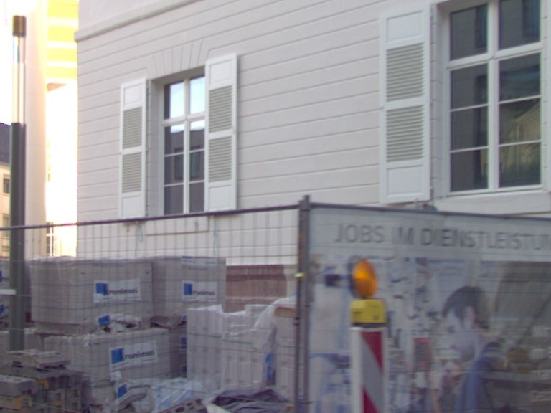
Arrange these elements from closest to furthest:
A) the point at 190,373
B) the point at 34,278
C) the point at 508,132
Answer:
the point at 34,278
the point at 190,373
the point at 508,132

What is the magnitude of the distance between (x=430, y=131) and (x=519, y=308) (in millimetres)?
5853

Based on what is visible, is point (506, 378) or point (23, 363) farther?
point (23, 363)

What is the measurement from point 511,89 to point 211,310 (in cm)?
503

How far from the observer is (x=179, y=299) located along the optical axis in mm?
8773

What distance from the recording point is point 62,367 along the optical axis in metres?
7.05

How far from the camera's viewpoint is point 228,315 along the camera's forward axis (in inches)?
305

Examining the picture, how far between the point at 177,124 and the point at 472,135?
219 inches

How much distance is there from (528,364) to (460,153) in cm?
590

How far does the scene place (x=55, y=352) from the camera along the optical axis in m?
7.66

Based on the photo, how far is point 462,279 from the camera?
15.6 feet

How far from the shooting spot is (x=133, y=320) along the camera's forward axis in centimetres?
830

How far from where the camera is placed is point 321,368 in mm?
7076

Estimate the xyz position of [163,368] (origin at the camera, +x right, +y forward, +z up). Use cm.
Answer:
(-134, 837, -188)

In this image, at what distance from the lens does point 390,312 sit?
3.88m

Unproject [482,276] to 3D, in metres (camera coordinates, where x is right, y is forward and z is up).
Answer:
(1.31, 4.83, -0.45)

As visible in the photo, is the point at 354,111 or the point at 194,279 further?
the point at 354,111

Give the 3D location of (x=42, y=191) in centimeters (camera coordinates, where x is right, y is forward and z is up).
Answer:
(-771, 2299, 51)

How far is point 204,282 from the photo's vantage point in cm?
918

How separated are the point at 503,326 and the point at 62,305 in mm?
4767

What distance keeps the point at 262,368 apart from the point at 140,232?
677 cm

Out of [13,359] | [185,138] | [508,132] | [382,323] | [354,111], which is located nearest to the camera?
[382,323]

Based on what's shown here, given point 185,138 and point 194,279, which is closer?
point 194,279
